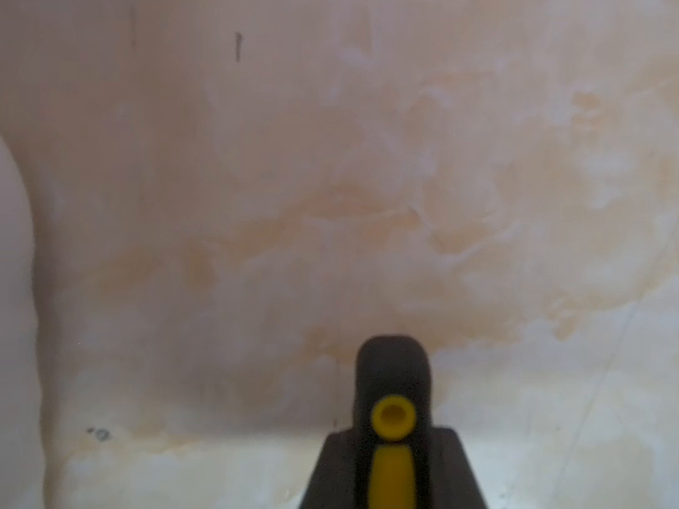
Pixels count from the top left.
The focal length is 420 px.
Q1. Does the point at <65, 129> fall at a range of less than 0.06 meters from the camera?
A1. no

Q2. What distance is the point at <634, 500> from the camera at in m? Tell me briefly.
A2. The point at <634, 500> appears at a camera distance of 0.109 meters.

Q3. Find the depth of the point at <644, 346>. Answer in m. Tell me briefly.
A3. From where the picture was taken, the point at <644, 346> is about 0.104 meters away.

Q4. i need the depth for the point at <123, 127>
Answer in m. Tell me briefly.
A4. The z-distance from the camera to the point at <123, 127> is 0.107 meters.

Q5. Depth reading at the point at <195, 226> in m? Tell me briefly.
A5. From the lens, the point at <195, 226> is about 0.108 meters away.

Q6. Could you estimate how far the point at <356, 170> is from the camera in m? Tell me briefly.
A6. The point at <356, 170> sits 0.104 meters from the camera.

Q7. Distance of the point at <604, 413> from the lens in m? Tell me briefly.
A7. The estimated depth of the point at <604, 413> from the camera is 0.106 meters.

